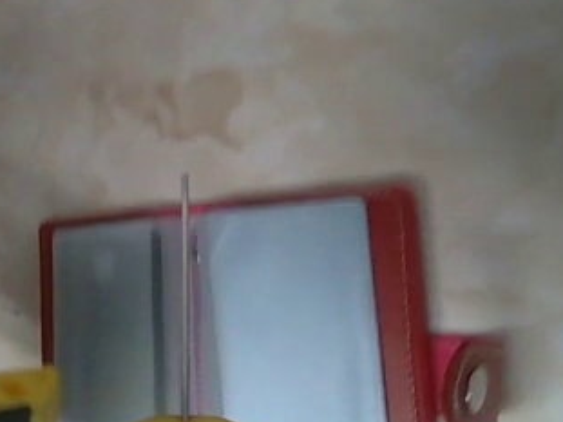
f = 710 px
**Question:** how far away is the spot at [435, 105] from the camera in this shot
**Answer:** 20.3 cm

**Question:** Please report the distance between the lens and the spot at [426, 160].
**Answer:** 20.4 cm

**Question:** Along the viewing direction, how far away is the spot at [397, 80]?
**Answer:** 20.9 cm

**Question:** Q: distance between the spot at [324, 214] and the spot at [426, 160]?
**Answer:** 3.3 cm

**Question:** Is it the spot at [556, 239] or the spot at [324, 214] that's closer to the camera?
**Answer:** the spot at [556, 239]

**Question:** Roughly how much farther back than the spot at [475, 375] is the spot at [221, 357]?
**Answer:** 4.0 cm

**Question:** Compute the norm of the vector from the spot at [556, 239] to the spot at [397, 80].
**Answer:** 6.1 cm

